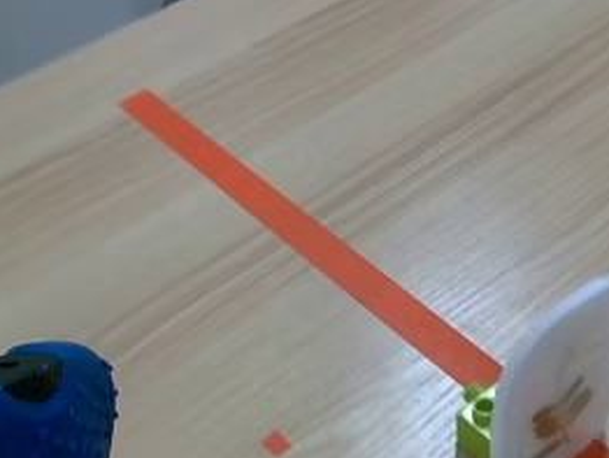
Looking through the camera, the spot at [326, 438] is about 36.7 cm away.
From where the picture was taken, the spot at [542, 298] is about 40.7 cm away.
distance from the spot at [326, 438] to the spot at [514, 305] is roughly 10.7 cm
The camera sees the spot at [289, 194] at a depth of 47.3 cm.
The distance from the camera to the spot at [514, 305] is 40.6 cm.
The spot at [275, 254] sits 44.3 cm from the camera.
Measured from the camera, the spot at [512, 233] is 43.8 cm away.
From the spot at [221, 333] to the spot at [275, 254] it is 5.2 cm.
